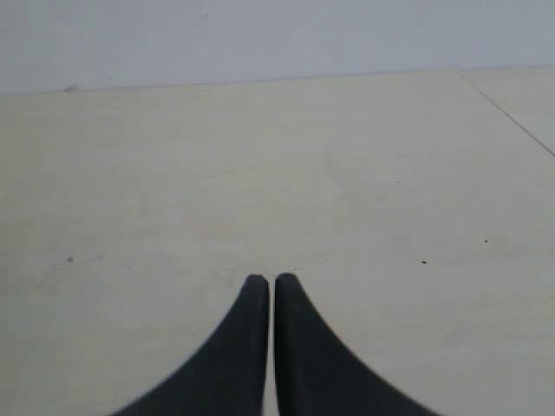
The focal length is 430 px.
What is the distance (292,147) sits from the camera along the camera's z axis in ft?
1.632

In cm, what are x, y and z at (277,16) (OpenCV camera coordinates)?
(0.1, -24.6, 60.7)

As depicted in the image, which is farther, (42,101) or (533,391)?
(42,101)

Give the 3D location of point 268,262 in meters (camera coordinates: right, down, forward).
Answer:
(-0.006, 0.059, 0.350)

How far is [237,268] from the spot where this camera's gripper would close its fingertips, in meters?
0.228

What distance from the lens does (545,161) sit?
466mm

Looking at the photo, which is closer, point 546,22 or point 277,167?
point 277,167

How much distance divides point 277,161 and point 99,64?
13.04 inches

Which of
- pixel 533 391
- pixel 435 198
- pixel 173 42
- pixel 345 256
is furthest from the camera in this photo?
pixel 173 42

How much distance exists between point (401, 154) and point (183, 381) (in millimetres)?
449

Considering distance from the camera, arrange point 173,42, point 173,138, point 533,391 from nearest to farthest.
point 533,391, point 173,138, point 173,42

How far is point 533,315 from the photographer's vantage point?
30.5 centimetres

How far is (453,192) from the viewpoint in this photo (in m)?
0.423

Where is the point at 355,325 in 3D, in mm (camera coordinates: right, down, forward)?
(55, 94, 300)

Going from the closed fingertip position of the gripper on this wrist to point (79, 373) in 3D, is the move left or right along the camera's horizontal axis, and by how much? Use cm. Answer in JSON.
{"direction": "left", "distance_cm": 12.4}

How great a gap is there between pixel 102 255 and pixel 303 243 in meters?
0.169

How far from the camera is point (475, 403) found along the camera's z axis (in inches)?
10.04

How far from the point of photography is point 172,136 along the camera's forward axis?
1.713 ft

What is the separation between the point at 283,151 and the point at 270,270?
0.612 feet

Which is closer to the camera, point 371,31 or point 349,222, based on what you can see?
point 349,222

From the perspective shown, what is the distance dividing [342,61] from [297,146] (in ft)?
0.746

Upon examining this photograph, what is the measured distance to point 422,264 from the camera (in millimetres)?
345

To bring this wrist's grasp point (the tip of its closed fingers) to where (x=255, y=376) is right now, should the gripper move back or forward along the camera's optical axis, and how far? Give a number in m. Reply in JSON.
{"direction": "back", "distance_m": 0.050}

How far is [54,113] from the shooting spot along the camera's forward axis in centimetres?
57.2

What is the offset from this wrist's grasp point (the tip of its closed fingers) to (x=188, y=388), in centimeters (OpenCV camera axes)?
(-1.3, -0.2, -5.5)

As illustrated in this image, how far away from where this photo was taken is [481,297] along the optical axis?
0.318 meters

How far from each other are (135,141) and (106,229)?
0.521ft
